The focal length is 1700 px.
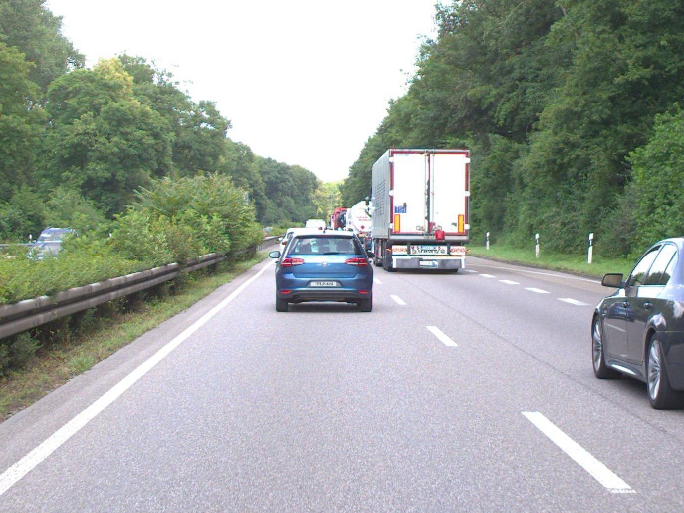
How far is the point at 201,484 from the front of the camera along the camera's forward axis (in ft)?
32.4

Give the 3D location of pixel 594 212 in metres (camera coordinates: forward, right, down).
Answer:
(71.17, 10.56, -1.83)

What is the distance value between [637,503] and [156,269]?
63.5ft

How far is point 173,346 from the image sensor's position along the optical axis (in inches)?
815

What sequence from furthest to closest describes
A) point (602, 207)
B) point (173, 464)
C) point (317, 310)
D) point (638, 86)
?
1. point (602, 207)
2. point (638, 86)
3. point (317, 310)
4. point (173, 464)

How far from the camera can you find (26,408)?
14075 millimetres

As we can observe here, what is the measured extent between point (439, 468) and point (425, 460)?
13.9 inches

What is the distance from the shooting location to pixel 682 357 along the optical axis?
530 inches

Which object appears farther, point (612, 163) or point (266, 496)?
point (612, 163)

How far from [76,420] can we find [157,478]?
9.59 ft

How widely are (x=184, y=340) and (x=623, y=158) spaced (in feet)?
159

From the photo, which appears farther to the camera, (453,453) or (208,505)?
(453,453)

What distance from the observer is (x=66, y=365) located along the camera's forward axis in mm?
17541

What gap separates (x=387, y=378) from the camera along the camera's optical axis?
55.2ft

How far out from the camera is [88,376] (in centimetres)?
1692

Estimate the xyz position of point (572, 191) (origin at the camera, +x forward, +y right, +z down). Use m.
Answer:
(77.53, 10.52, -2.95)

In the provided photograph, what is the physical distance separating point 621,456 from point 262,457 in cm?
237

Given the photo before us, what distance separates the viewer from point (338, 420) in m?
13.1

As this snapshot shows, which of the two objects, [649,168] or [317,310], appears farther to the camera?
[649,168]

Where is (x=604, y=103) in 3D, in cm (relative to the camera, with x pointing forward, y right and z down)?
(6283, 972, -564)

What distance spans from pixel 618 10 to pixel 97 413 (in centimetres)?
5327

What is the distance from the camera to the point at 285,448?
11506mm

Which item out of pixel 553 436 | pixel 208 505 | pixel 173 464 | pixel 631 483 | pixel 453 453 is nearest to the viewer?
pixel 208 505
